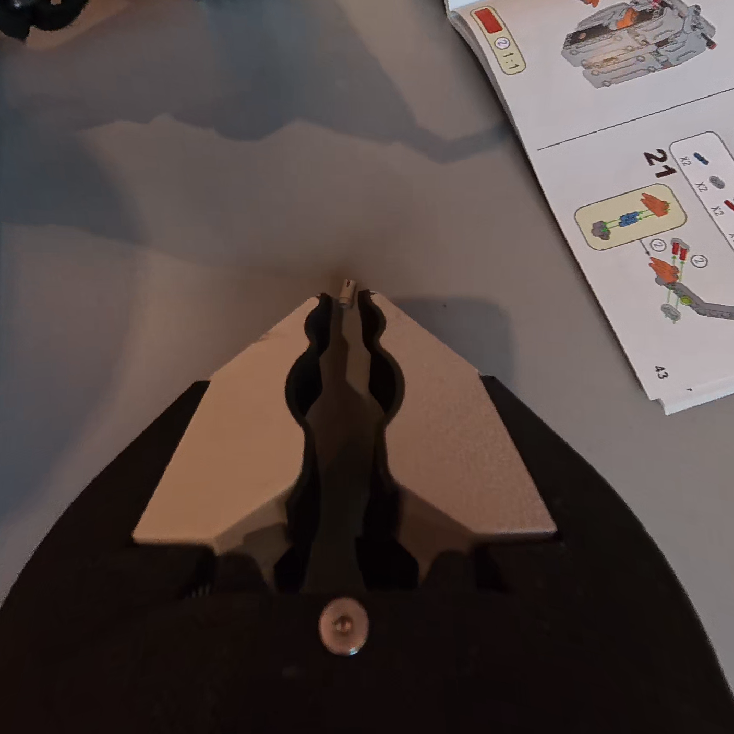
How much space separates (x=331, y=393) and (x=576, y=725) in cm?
11.0

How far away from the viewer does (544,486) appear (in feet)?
0.24

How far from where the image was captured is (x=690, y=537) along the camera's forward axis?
0.13m

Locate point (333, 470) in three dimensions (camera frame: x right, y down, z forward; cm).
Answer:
(-1.2, 3.4, 14.2)

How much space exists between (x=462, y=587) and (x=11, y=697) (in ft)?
0.18

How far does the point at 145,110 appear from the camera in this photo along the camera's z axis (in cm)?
18.3

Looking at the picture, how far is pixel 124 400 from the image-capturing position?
153 millimetres

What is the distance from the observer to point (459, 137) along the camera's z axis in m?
0.17

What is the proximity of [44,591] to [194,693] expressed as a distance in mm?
28

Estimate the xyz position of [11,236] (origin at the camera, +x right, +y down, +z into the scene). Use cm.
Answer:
(-15.6, -5.8, 17.4)

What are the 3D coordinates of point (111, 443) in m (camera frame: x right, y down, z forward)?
(-0.092, 0.027, 0.150)

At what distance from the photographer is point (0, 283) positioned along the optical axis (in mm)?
169

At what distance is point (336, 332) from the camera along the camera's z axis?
6.02 inches

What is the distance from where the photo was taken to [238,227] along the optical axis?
6.53 inches

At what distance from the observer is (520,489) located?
7.4 cm
